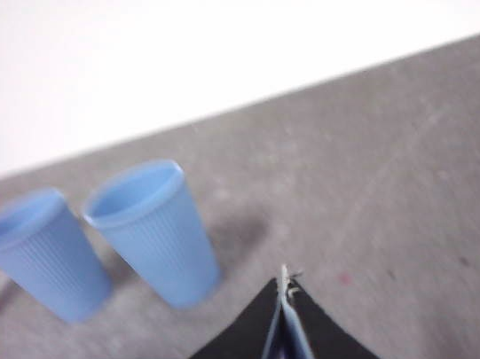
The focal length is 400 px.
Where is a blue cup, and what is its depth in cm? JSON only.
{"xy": [43, 250], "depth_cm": 34.2}
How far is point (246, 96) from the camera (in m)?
0.770
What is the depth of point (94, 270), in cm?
38.7
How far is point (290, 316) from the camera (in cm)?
10.3
